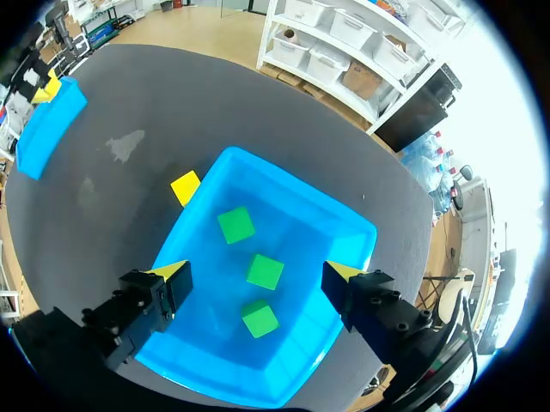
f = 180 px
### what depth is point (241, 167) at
16.1 centimeters

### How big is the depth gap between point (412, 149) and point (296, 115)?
81.5 centimeters

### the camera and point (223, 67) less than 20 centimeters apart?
No

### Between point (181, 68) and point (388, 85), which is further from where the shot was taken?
Point (388, 85)

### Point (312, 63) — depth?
101.1 centimeters

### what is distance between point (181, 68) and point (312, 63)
116.2 centimeters

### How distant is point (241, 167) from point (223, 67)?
26.4 centimeters

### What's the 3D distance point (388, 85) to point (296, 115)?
144.0 centimeters

